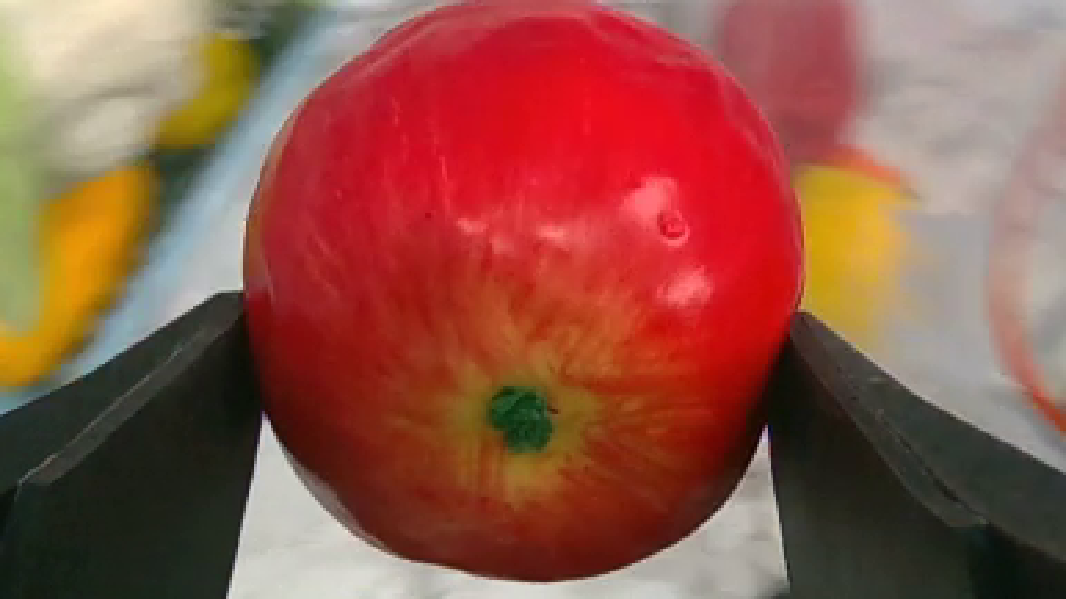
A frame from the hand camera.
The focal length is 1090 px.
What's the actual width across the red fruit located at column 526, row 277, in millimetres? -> 66 millimeters
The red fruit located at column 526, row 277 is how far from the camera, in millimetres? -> 116 millimeters
